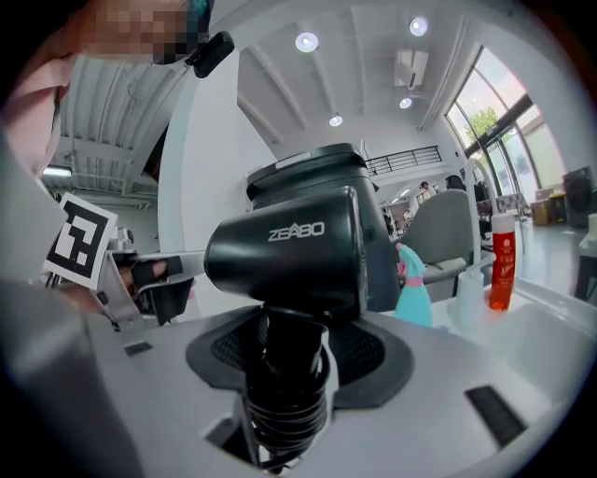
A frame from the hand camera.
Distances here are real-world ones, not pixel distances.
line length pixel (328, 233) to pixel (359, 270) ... 2.6 cm.
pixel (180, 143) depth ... 28.4 cm.
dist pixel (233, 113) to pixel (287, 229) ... 75.9 cm.
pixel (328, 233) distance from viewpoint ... 7.9 cm.
